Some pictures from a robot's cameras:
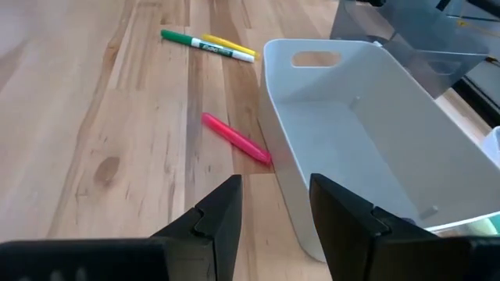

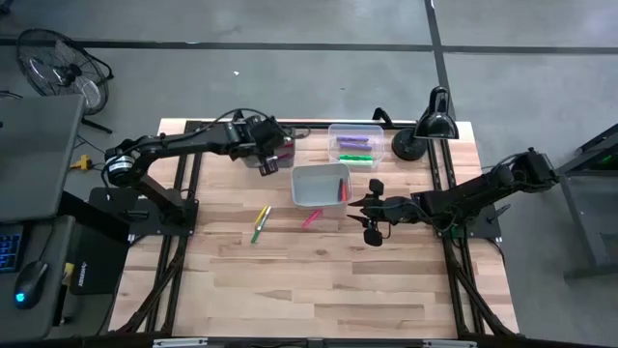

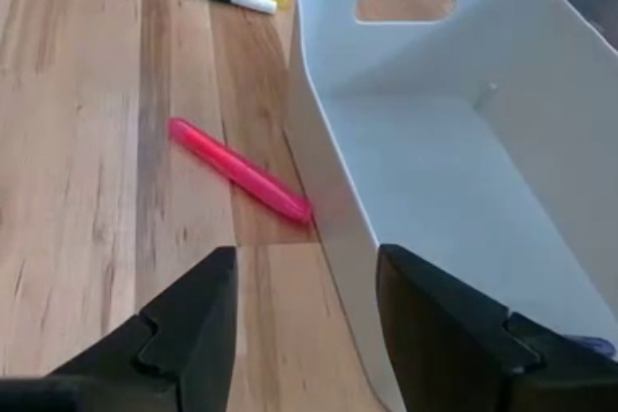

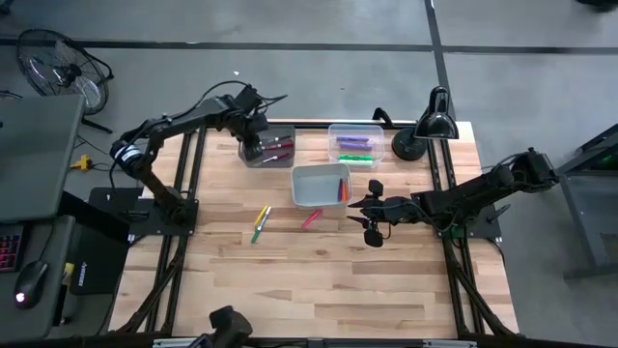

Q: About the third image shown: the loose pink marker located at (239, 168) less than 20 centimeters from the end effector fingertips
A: yes
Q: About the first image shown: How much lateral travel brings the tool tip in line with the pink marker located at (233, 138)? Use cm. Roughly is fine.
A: left by 3 centimeters
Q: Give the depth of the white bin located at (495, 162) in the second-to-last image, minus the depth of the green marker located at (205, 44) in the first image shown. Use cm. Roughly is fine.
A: -6 centimeters
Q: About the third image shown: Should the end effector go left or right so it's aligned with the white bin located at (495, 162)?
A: right
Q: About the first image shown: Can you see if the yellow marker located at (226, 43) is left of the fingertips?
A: yes
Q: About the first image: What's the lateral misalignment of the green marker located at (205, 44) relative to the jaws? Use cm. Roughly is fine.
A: left by 8 centimeters
